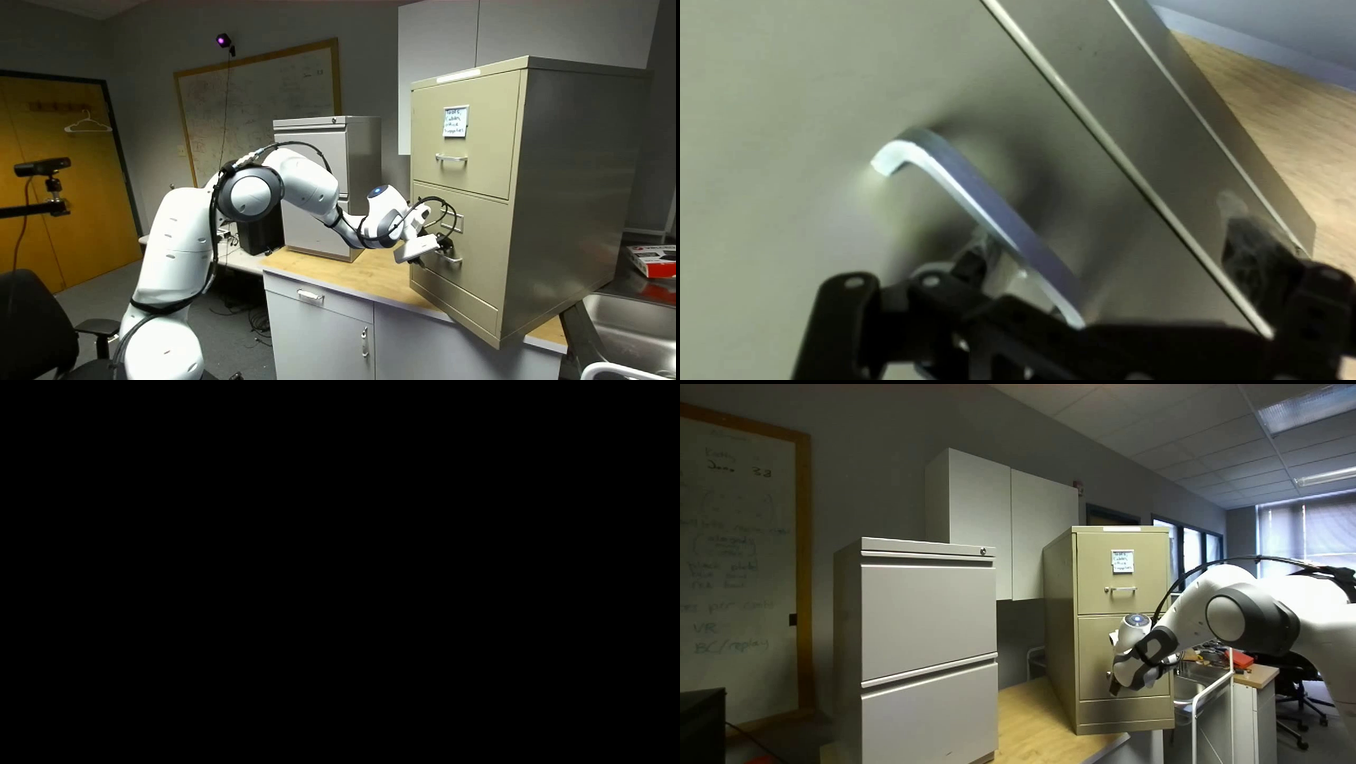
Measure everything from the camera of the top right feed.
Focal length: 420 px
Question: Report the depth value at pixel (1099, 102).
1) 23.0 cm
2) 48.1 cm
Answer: 1

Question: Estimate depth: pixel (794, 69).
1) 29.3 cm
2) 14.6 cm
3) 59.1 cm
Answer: 2

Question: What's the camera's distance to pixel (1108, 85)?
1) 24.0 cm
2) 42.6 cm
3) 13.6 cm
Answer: 1

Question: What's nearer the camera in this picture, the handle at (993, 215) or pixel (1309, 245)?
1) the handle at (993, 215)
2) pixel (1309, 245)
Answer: 1

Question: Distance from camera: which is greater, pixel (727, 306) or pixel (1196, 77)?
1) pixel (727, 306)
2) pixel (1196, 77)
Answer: 2

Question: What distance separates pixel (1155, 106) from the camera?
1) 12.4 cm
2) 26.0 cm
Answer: 2

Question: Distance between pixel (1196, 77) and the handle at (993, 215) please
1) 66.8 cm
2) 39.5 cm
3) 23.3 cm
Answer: 3

